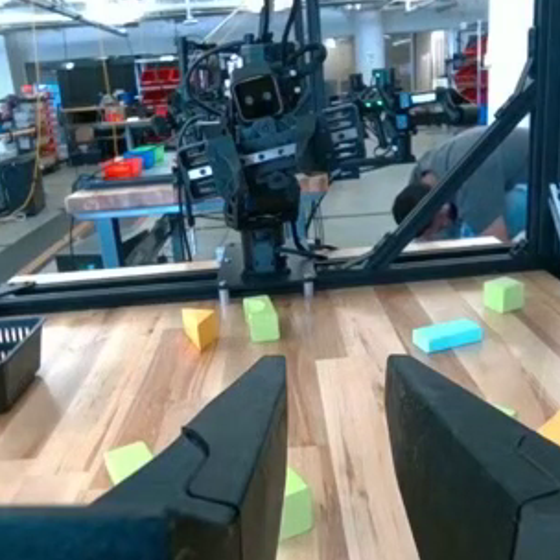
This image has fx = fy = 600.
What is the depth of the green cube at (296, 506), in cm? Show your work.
True span ~ 3.6 cm
Edge pixels: (296, 474), (296, 535)
Apparent span = 535 - 474 = 61 px
Depth = focal length * true span / apparent span = 600 * 3.6 / 61 = 35.4 cm
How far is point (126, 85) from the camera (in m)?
4.738
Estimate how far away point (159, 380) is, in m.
0.565
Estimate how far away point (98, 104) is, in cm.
478.4
